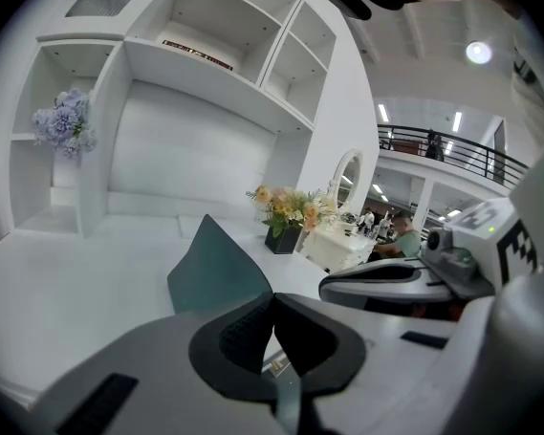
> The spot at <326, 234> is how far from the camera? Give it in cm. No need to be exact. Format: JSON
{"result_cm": 109}
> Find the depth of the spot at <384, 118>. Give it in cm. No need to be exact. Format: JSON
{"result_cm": 297}
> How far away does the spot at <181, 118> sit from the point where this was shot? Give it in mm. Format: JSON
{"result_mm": 447}
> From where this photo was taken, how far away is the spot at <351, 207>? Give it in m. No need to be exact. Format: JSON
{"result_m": 1.60}
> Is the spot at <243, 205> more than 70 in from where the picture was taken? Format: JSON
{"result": false}
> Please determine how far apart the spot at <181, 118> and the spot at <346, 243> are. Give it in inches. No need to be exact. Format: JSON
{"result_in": 49}
